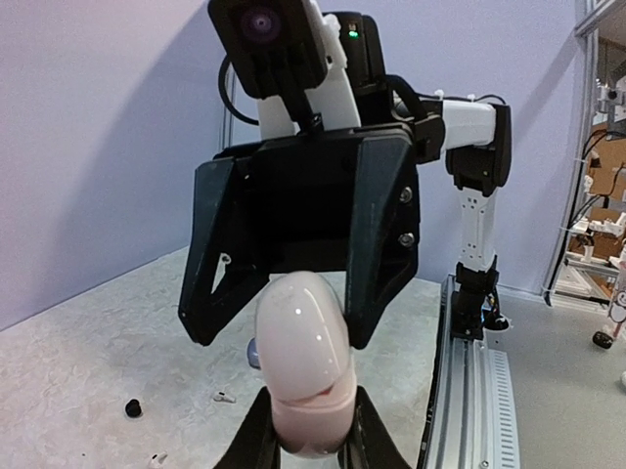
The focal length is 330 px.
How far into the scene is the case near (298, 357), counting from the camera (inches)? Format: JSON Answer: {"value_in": 2.6}
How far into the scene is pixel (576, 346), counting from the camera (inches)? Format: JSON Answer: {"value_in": 20.9}
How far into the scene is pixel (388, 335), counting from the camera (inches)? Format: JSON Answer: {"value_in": 23.1}
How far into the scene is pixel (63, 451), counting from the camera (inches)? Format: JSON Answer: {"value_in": 10.1}
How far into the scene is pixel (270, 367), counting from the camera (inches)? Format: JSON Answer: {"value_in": 2.7}
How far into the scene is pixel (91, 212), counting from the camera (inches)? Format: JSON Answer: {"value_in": 24.5}
